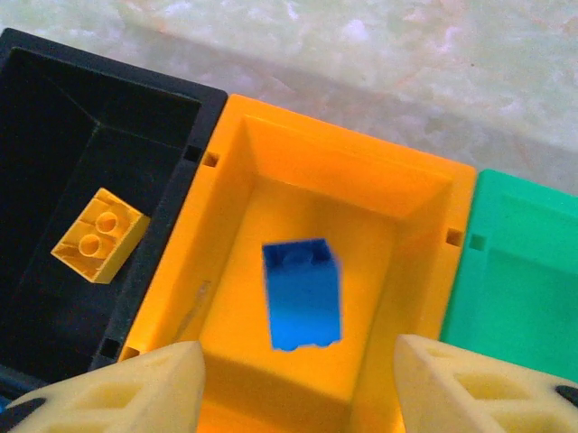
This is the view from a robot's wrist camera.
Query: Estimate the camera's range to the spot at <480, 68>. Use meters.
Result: 0.256 meters from the camera.
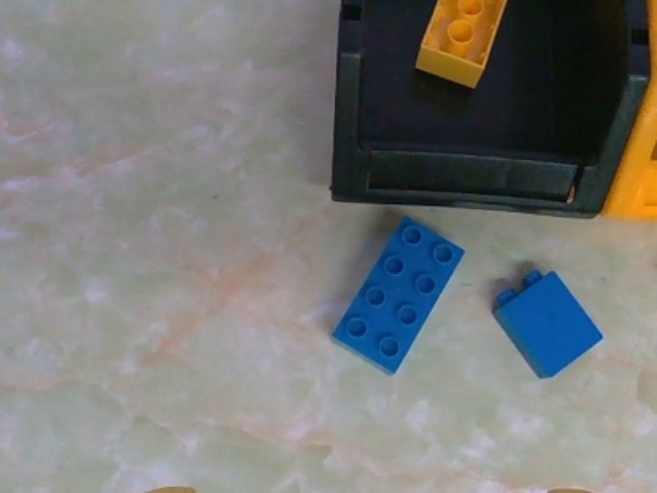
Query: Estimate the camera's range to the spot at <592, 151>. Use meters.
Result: 0.262 meters from the camera.
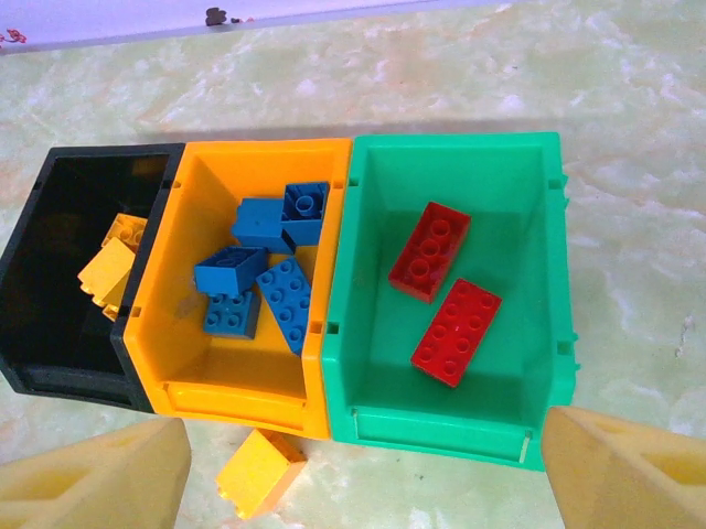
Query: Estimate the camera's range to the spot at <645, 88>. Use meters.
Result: 0.327 meters from the camera.
